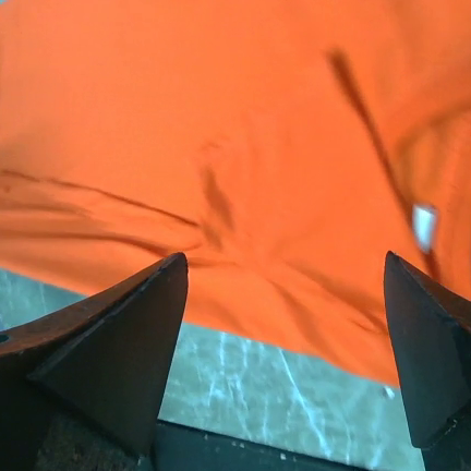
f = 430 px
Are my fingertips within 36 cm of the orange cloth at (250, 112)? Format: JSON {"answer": true}
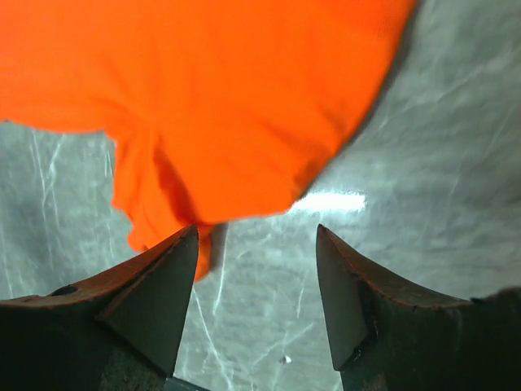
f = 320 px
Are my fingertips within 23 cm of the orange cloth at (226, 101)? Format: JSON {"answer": true}
